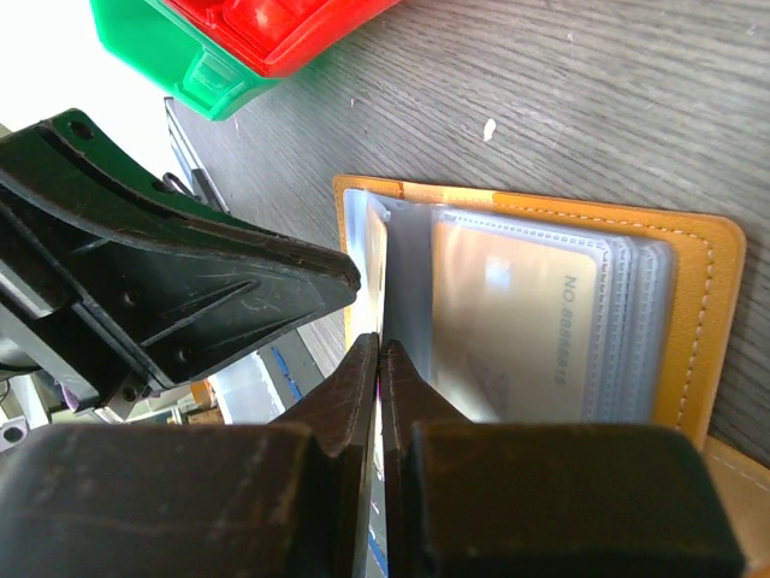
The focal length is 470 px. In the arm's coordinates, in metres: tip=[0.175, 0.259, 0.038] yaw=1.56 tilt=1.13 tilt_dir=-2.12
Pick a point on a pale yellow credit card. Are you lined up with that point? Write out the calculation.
Pale yellow credit card: pixel (511, 298)
Spot straight below the gripper: (420, 334)
Gap right in the image ≈ 0.040 m
Gap up in the image ≈ 0.029 m
Image right, in the arm's axes = (cos(yaw), sin(yaw)) = (cos(1.56), sin(1.56)) = (0.011, 1.000)
Image up, in the arm's axes = (-sin(yaw), cos(yaw)) = (-1.000, 0.011)
Move = gap right × image right + gap up × image up = 0.040 × (0.011, 1.000) + 0.029 × (-1.000, 0.011) = (-0.029, 0.040) m
Target = tip + move = (0.175, 0.259) + (-0.029, 0.040) = (0.146, 0.299) m
Length of the move = √((-0.029)² + 0.040²) = 0.049 m
Lined up (within 0.02 m)? 0.049 ≥ 0.02, so no
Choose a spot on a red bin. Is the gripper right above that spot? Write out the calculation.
Red bin: pixel (273, 36)
Spot straight below the gripper: (420, 334)
Gap right in the image ≈ -0.043 m
Gap up in the image ≈ 0.091 m
Image right, in the arm's axes = (cos(yaw), sin(yaw)) = (cos(1.56), sin(1.56)) = (0.011, 1.000)
Image up, in the arm's axes = (-sin(yaw), cos(yaw)) = (-1.000, 0.011)
Move = gap right × image right + gap up × image up = -0.043 × (0.011, 1.000) + 0.091 × (-1.000, 0.011) = (-0.091, -0.042) m
Target = tip + move = (0.175, 0.259) + (-0.091, -0.042) = (0.084, 0.217) m
Length of the move = √((-0.091)² + (-0.042)²) = 0.100 m
Lined up (within 0.02 m)? 0.100 ≥ 0.02, so no
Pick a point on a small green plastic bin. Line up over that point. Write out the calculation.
Small green plastic bin: pixel (140, 30)
Spot straight below the gripper: (420, 334)
Gap right in the image ≈ -0.182 m
Gap up in the image ≈ 0.104 m
Image right, in the arm's axes = (cos(yaw), sin(yaw)) = (cos(1.56), sin(1.56)) = (0.011, 1.000)
Image up, in the arm's axes = (-sin(yaw), cos(yaw)) = (-1.000, 0.011)
Move = gap right × image right + gap up × image up = -0.182 × (0.011, 1.000) + 0.104 × (-1.000, 0.011) = (-0.106, -0.181) m
Target = tip + move = (0.175, 0.259) + (-0.106, -0.181) = (0.069, 0.078) m
Length of the move = √((-0.106)² + (-0.181)²) = 0.210 m
Lined up to begin with (within 0.02 m)? 0.210 ≥ 0.02, so no
